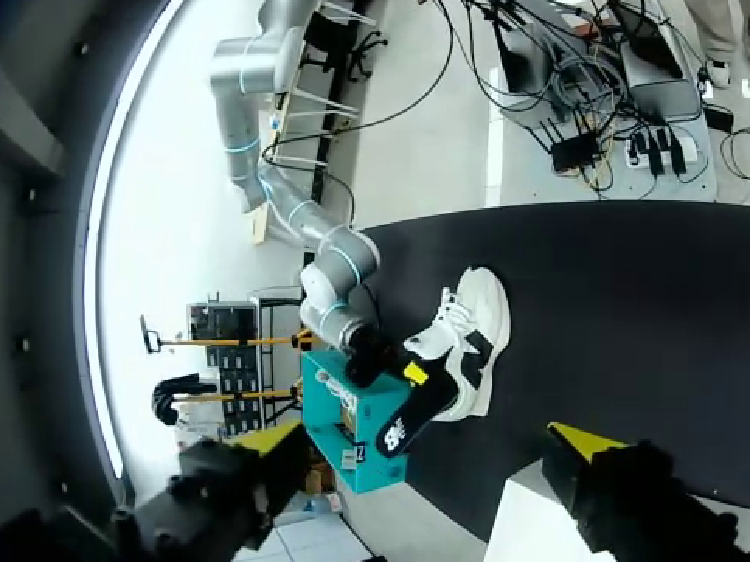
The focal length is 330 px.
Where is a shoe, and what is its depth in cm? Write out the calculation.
Position in the image: (468, 329)
Opposite edges: (420, 332), (498, 355)
Size in pixels = sqrt((498 - 420)^2 + (355 - 332)^2) = 81 px
True size ≈ 14.5 cm
Depth = focal length * true size / size in pixels = 330 * 14.5 / 81 = 59.1 cm
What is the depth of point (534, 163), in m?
1.273
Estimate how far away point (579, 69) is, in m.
0.835
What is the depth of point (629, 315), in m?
0.396
